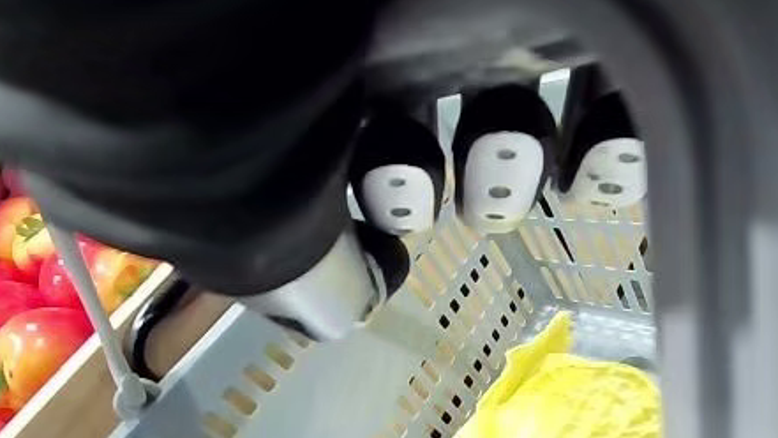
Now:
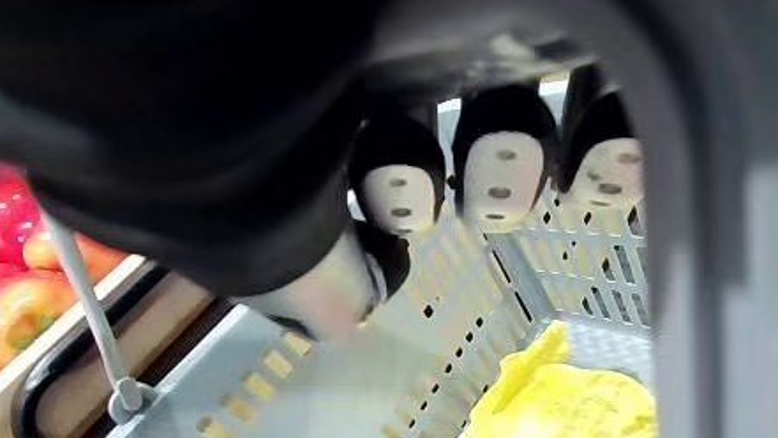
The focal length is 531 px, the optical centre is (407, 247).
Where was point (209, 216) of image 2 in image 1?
on the gripper
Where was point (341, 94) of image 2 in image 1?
on the gripper
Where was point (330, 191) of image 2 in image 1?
on the gripper
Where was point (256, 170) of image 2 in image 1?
on the gripper
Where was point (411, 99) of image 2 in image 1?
on the gripper
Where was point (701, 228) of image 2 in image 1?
on the gripper
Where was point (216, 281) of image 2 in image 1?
on the gripper
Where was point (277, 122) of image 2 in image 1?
on the gripper
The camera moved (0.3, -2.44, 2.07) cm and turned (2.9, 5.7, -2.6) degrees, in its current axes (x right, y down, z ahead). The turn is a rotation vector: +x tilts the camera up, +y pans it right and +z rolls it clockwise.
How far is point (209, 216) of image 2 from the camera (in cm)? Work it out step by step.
Match in image 1: it moves with the camera, so can't triangulate
Depth ≈ 6.5 cm
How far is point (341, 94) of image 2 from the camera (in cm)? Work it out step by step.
Match in image 1: it moves with the camera, so can't triangulate
Depth ≈ 6.6 cm
